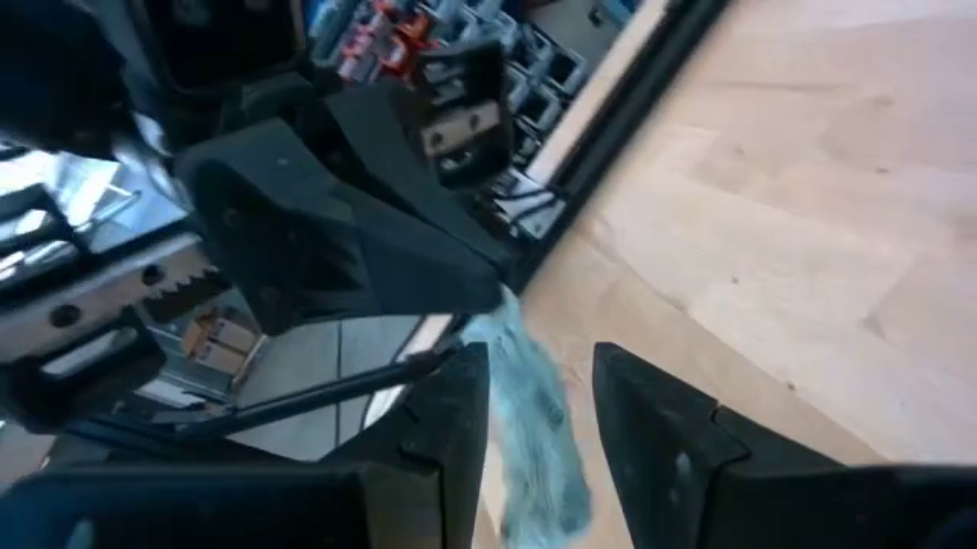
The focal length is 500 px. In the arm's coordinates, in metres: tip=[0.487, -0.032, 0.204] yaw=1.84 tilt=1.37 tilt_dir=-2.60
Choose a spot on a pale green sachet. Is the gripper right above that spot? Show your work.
Pale green sachet: at (528, 400)
Going straight down, the gripper lands at: (538, 361)
Gap right in the picture ≈ -0.001 m
Gap up in the picture ≈ -0.010 m
Picture right, in the arm's axes = (cos(yaw), sin(yaw)) = (cos(1.84), sin(1.84)) = (-0.266, 0.964)
Picture up, in the arm's axes = (-sin(yaw), cos(yaw)) = (-0.964, -0.266)
Move = gap right × picture right + gap up × picture up = -0.001 × (-0.266, 0.964) + (-0.010) × (-0.964, -0.266) = (0.010, 0.002) m
New position = tip + move = (0.487, -0.032) + (0.010, 0.002) = (0.497, -0.030) m
Length of the move = √(0.010² + 0.002²) = 0.010 m
Lined up (within 0.02 m)? 0.010 < 0.02, so yes
